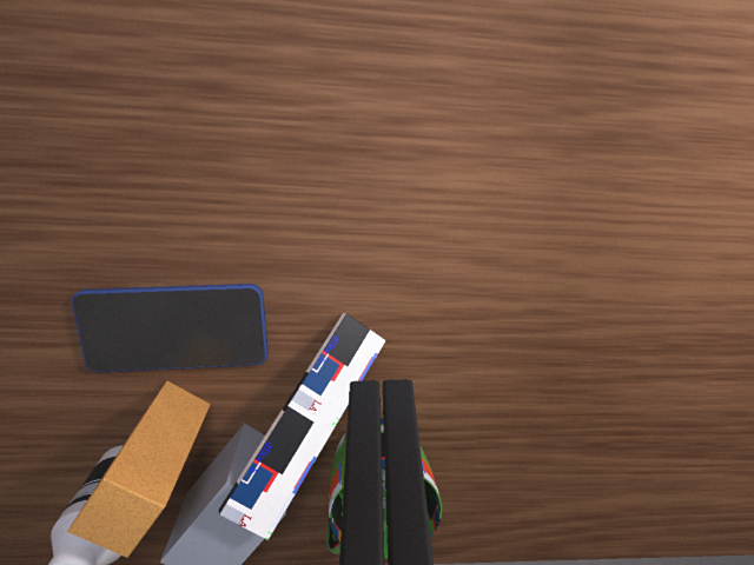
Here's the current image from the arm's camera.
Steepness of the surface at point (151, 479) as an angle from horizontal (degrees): 90
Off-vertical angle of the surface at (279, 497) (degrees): 61
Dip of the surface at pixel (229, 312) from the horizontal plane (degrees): 0
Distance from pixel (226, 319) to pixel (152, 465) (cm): 11.8
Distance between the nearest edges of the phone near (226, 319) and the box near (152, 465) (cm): 1.3
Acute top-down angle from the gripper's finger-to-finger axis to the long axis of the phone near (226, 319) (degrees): 1
